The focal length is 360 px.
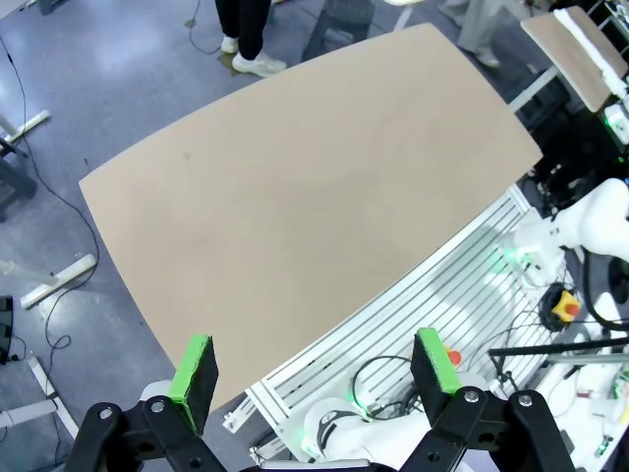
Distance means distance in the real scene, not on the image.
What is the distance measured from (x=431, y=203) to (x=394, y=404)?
51.9 cm

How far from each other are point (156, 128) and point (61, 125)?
638mm

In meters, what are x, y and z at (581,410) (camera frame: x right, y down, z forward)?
(0.894, 0.559, 0.852)

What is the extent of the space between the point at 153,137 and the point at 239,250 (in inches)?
13.73

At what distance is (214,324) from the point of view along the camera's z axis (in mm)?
692

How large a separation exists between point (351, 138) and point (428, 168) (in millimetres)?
211

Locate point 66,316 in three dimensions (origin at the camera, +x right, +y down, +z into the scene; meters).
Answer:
(-1.198, 0.355, 1.417)

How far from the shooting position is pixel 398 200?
2.719 ft

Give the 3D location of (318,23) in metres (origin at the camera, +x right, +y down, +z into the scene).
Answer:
(0.029, -1.175, 1.664)

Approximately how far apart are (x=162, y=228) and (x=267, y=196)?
24.1cm

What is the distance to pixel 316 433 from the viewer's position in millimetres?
696

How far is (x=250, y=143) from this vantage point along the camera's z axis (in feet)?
2.626

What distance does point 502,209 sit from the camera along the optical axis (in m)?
1.047

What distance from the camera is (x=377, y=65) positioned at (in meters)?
0.932

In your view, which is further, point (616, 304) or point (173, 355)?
point (616, 304)

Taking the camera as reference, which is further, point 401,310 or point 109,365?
point 109,365

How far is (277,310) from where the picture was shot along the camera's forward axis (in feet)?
2.362

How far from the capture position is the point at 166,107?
176.6 centimetres

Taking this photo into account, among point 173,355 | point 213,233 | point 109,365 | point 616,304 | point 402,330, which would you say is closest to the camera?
point 173,355

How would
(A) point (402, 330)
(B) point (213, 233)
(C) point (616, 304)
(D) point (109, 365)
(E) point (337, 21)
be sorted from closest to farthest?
1. (B) point (213, 233)
2. (A) point (402, 330)
3. (D) point (109, 365)
4. (E) point (337, 21)
5. (C) point (616, 304)

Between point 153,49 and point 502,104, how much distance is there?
198.2 cm

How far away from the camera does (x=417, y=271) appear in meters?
0.942

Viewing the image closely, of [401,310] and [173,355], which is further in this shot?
[401,310]
